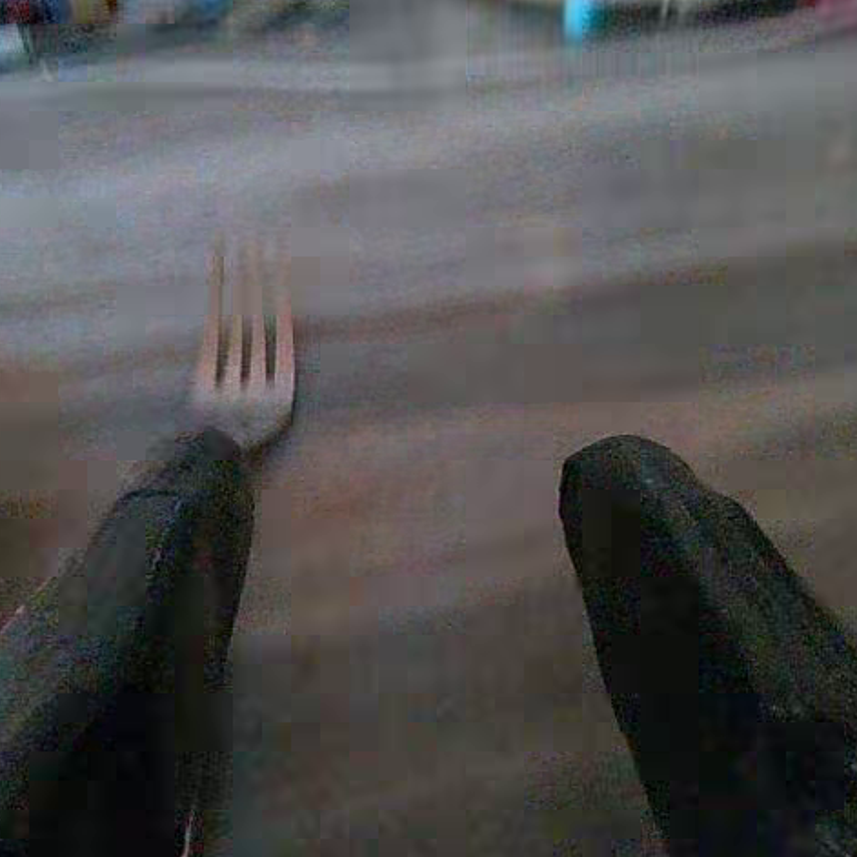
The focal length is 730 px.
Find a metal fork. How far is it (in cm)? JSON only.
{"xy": [242, 390], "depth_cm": 15.0}
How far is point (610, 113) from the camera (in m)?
0.229
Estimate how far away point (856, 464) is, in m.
0.120
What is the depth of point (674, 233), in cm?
17.8
